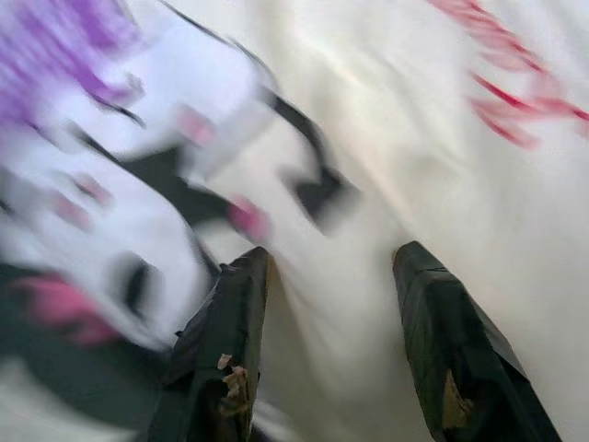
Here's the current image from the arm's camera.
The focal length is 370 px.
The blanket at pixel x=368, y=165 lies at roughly 115 mm from the camera.
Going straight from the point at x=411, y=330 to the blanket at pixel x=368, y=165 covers 51 mm.
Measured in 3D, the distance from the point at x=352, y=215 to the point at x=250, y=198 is 32 mm.
